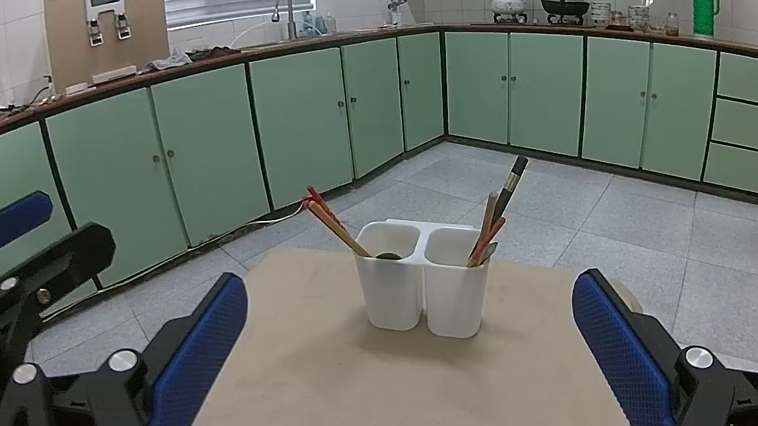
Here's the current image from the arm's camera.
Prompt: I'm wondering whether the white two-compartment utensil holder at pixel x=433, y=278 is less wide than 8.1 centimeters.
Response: nope

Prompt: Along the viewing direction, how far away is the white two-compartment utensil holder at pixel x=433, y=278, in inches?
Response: Around 16.2 inches.

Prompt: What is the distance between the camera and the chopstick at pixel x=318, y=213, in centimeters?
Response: Close to 37.2 centimeters.

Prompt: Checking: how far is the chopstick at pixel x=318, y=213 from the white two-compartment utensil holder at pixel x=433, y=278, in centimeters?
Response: Around 13.8 centimeters, point to point.

